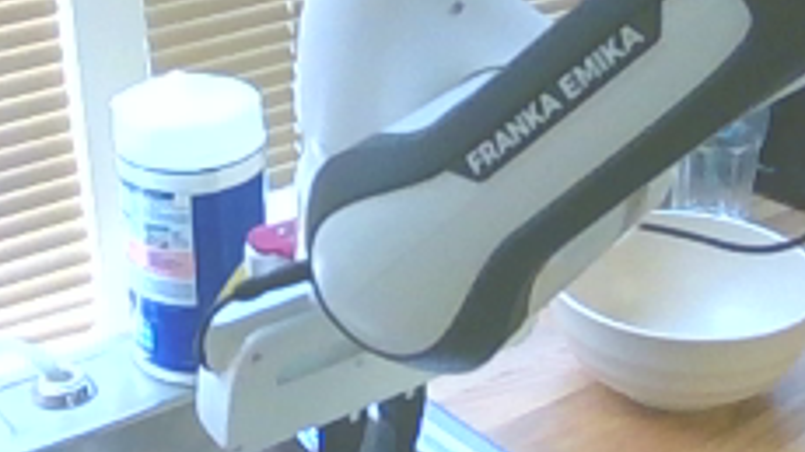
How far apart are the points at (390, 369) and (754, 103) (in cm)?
33.1
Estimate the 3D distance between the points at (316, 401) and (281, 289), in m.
0.071
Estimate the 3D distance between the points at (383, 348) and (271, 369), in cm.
15.0
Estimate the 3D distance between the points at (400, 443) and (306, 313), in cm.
13.7
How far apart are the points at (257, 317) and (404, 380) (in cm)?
10.8
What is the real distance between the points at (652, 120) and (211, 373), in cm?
30.8
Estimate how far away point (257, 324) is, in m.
0.678
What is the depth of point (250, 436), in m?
0.704
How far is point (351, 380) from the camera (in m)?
0.722
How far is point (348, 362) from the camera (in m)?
0.715
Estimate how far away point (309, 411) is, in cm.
71.8
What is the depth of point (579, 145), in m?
0.469
